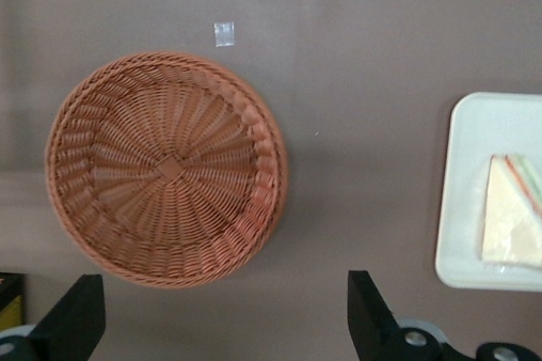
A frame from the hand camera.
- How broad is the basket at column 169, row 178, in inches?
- 11.5 in.
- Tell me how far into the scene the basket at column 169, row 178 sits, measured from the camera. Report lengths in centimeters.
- 54.4 cm.
